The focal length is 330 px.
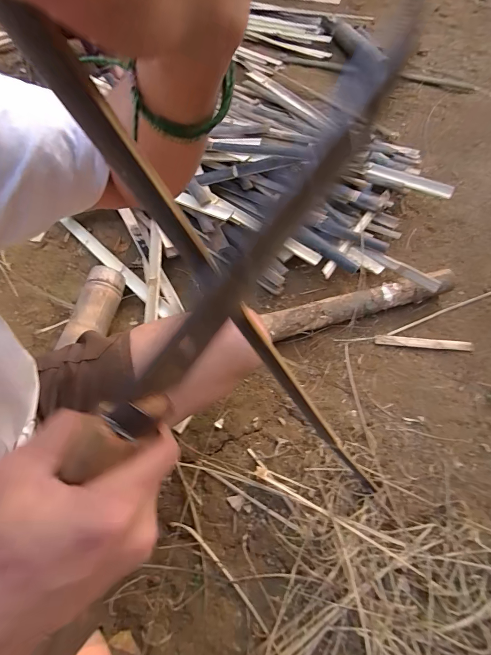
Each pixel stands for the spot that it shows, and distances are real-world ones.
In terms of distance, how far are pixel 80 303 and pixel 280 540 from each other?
64.4cm

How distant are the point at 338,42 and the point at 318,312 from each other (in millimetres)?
1789

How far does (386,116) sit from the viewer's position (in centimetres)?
139.1

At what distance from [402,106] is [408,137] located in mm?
253

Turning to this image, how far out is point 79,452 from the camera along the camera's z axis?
0.172m

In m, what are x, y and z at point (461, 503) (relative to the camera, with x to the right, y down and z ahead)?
(0.427, 0.349, 0.652)

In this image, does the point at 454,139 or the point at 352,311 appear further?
the point at 454,139

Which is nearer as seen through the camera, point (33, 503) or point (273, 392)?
point (33, 503)

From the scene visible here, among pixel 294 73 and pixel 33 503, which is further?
pixel 294 73

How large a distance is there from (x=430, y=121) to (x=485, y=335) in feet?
3.355

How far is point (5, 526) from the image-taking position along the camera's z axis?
0.480ft

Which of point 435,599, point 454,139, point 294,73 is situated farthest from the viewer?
point 294,73

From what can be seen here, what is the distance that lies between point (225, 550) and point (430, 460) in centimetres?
45.3

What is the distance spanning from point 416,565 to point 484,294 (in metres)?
0.721

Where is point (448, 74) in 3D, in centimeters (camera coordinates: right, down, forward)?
(96.6, -120.2, 156.5)

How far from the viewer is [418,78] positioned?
1521 millimetres

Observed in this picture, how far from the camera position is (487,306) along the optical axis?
910 mm

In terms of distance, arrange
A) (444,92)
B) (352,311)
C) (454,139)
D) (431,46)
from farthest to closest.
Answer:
(431,46) > (444,92) > (454,139) > (352,311)

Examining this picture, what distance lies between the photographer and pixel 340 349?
2.647ft

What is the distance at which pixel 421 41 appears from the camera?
6.112ft

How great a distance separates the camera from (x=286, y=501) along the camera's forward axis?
2.091 feet

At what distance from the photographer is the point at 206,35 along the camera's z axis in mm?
122

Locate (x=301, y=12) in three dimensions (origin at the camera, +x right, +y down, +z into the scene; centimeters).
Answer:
(31.6, -178.0, 186.0)
